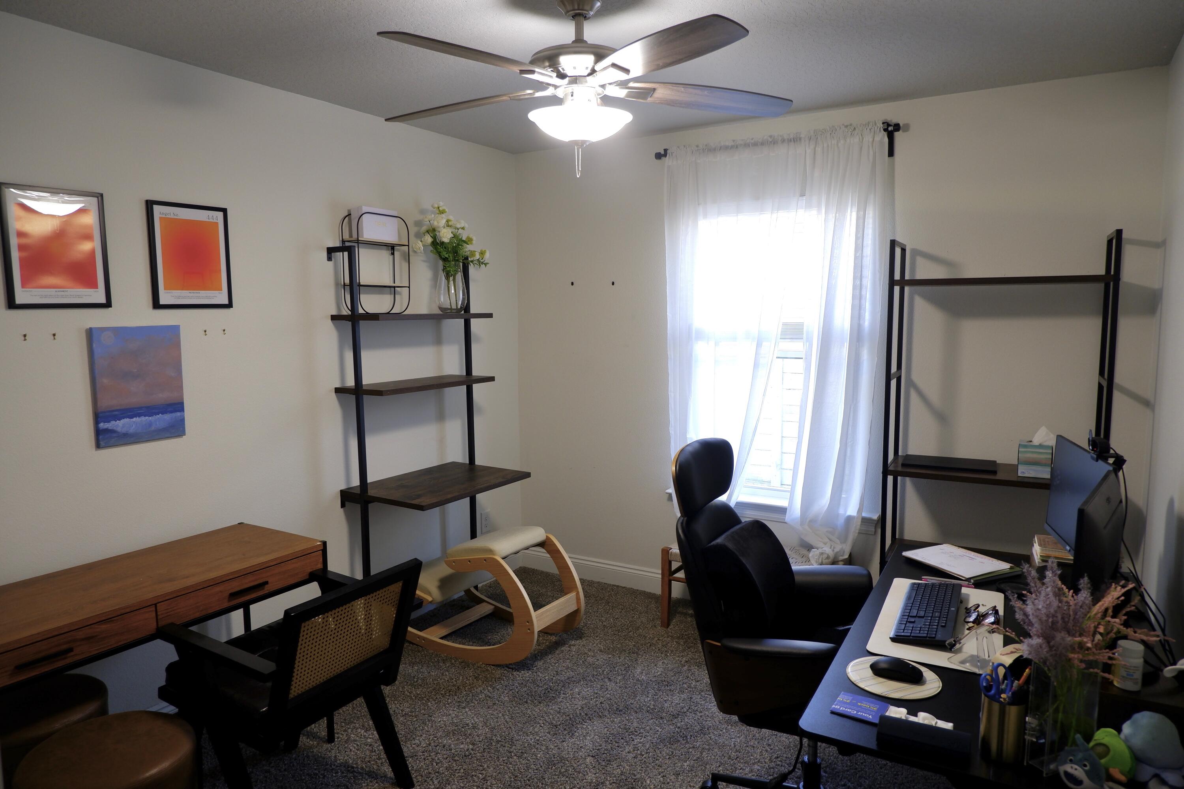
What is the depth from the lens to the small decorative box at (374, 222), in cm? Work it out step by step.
Opposite edges: (352, 230), (406, 235)
Physical size across the view ≈ 24.6 cm
Size in the image = √((406 - 352)² + (235 - 230)²) = 54 px
Focal length ≈ 760 px
Depth = focal length · physical size / size in the image = 760 · 24.6 / 54 = 346.2 cm
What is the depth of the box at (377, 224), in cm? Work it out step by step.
Opposite edges: (352, 234), (406, 240)
Physical size across the view ≈ 24.6 cm
Size in the image = √((406 - 352)² + (240 - 234)²) = 54 px
Depth = focal length · physical size / size in the image = 760 · 24.6 / 54 = 346.2 cm
